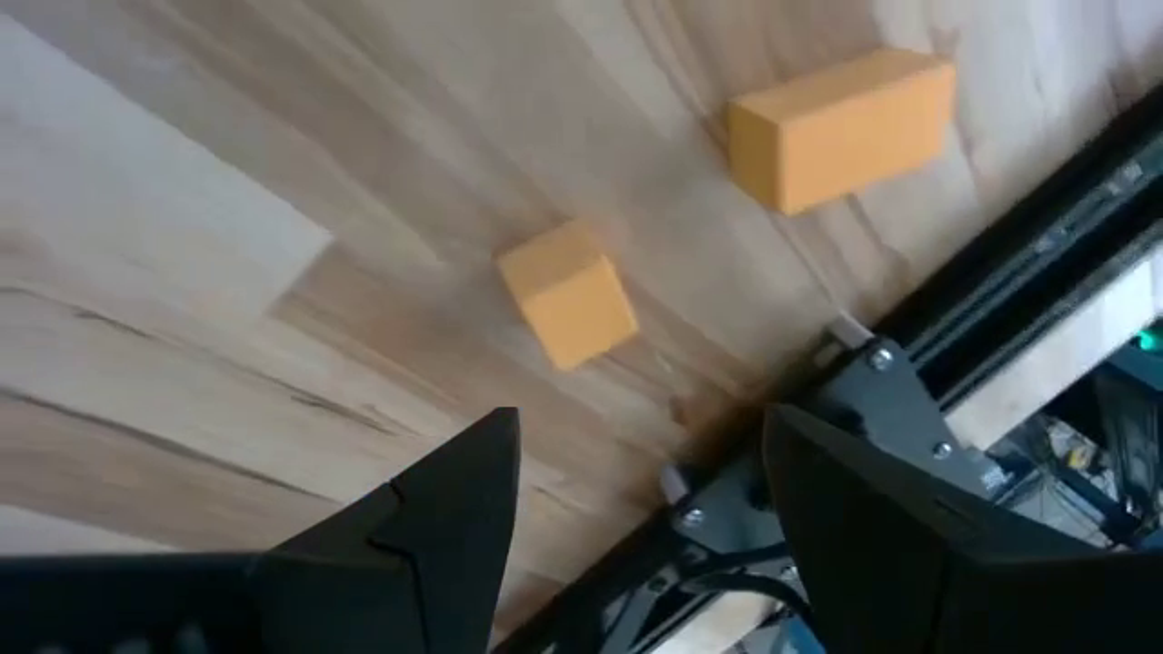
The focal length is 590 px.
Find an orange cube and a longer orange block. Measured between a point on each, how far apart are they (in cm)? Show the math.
Orange cube: at (567, 295), depth ≈ 17.1 cm
Longer orange block: at (842, 128), depth ≈ 17.2 cm
Offset across the image ≈ 9.4 cm
Depth offset = 17.2 − 17.1 = 0.1 cm
Total distance = √(offset across the image² + depth offset²) = √(9.4² + 0.1²) = 9.4 cm
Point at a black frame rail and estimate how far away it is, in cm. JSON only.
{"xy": [1011, 266], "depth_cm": 25.6}
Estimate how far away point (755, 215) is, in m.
0.22
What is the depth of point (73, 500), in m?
0.19
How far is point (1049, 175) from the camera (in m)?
0.26
